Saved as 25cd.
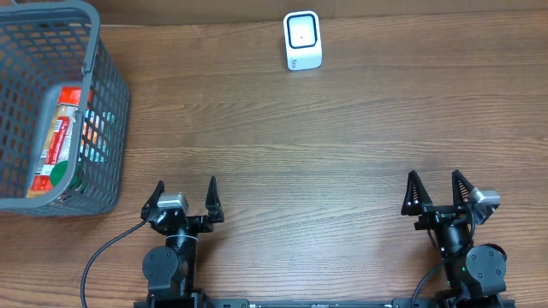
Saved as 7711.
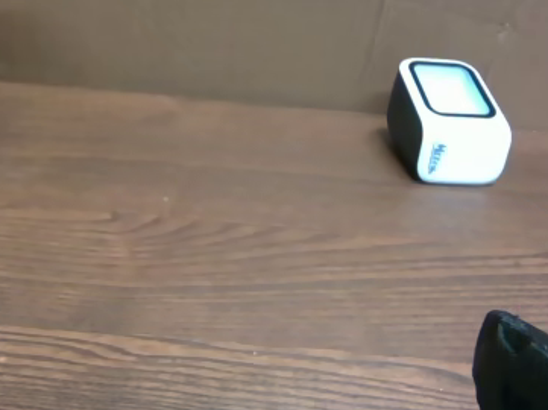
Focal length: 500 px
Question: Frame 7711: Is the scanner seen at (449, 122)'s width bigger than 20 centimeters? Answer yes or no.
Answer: No

